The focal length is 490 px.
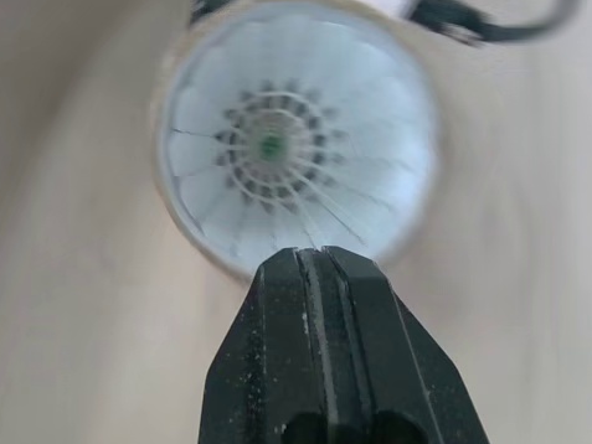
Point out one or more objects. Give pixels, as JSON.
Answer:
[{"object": "white shuttlecock", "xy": [277, 146]}]

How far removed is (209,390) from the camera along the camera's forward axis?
61 mm

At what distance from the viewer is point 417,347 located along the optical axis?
6.7cm

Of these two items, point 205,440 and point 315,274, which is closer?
point 205,440

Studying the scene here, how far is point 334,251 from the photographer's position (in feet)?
0.279

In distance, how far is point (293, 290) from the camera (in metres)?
0.072

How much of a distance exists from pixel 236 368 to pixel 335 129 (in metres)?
0.111

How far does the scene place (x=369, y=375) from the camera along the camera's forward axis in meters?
0.060

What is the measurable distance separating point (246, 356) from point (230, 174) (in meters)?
0.100

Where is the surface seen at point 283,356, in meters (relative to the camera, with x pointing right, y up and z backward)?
(-0.002, -0.017, -0.062)

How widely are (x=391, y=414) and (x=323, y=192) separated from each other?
0.110 m

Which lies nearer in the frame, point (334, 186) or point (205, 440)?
point (205, 440)

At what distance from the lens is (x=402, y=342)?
65 millimetres

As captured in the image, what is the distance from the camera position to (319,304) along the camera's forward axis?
0.070 m

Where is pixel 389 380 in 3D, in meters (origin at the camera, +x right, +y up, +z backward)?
(0.011, -0.019, -0.060)

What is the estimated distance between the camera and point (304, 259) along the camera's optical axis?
0.262 feet

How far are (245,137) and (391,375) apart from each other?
0.363 feet
